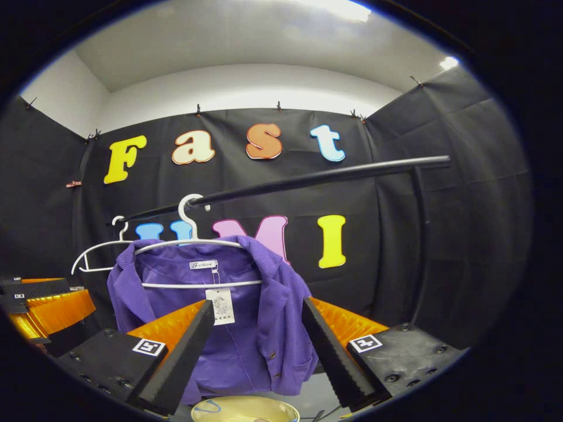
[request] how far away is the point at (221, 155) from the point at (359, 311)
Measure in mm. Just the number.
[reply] 1182
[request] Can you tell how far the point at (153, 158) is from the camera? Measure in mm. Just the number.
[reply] 774
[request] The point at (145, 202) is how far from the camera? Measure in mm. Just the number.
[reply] 728
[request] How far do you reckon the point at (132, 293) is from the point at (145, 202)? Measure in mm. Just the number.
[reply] 715
